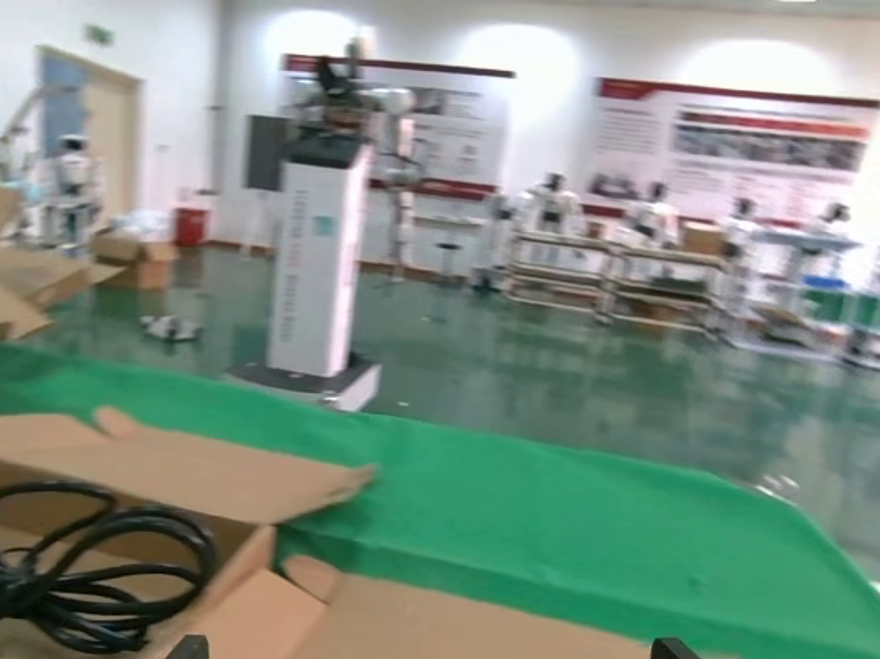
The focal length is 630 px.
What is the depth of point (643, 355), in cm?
495.0
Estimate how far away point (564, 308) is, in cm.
629.6
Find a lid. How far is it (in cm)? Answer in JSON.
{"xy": [211, 476], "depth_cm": 55.1}
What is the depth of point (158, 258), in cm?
545.0
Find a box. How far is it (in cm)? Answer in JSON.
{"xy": [147, 261], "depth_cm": 533.5}
